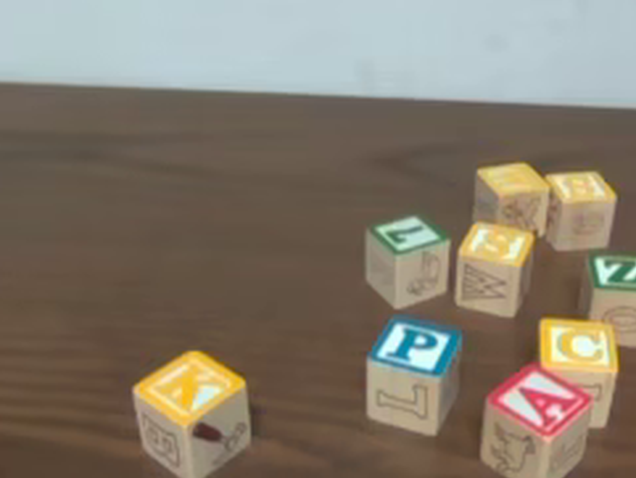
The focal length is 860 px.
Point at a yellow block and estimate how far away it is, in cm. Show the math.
Position in the image: (191, 384)
Opposite edges: (157, 407), (220, 365)
Size in pixels = sqrt((220 - 157)**2 + (407 - 365)**2) = 76 px
Physical size ~ 2.8 cm
Distance from the camera = focal length * physical size / size in pixels = 860 * 2.8 / 76 = 31.7 cm
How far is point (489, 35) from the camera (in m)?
0.599
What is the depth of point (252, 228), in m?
0.468
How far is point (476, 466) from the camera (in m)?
0.323
